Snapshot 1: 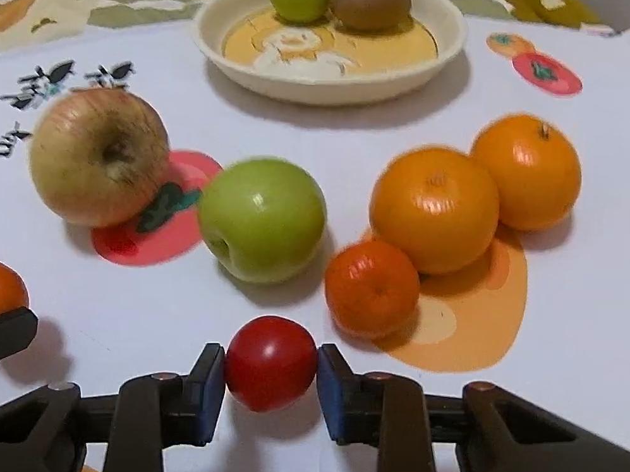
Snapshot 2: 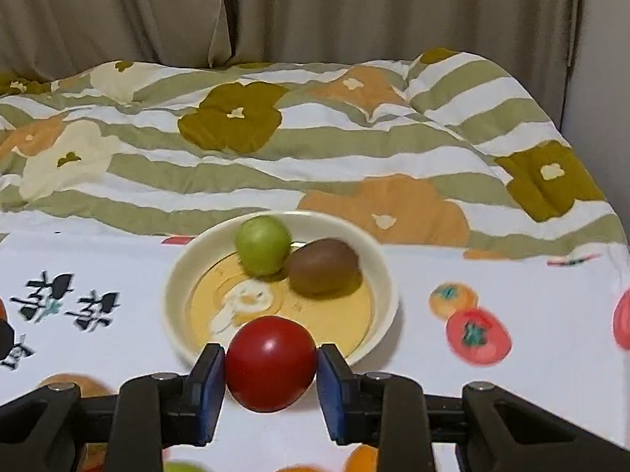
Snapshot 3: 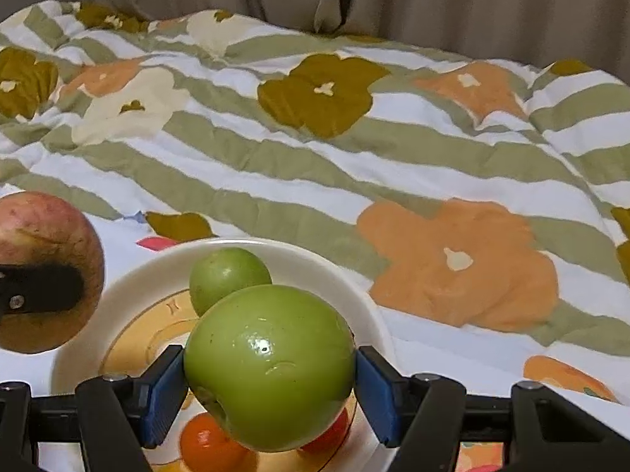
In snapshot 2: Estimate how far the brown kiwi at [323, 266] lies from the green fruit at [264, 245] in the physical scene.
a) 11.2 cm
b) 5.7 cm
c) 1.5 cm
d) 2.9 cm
b)
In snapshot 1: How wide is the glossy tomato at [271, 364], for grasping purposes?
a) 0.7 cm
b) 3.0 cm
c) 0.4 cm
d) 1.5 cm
b)
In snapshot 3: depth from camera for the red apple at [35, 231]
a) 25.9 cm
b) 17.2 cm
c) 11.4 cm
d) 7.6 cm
b)
